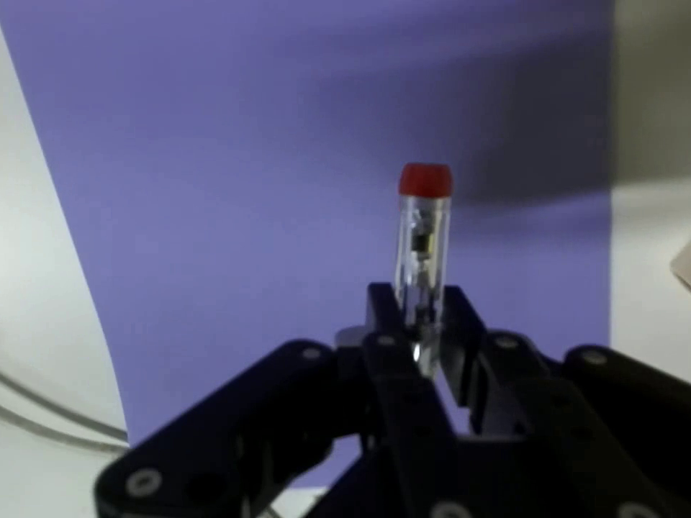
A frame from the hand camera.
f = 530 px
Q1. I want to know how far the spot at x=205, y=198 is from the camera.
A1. 25.5cm.

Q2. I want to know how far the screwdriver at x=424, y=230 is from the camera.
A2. 15.3cm.

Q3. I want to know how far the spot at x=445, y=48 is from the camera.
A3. 21.8cm.

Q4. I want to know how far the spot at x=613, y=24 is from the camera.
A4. 20.8cm.

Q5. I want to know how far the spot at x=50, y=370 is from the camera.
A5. 30.8cm.

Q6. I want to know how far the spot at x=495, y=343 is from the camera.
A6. 12.9cm.

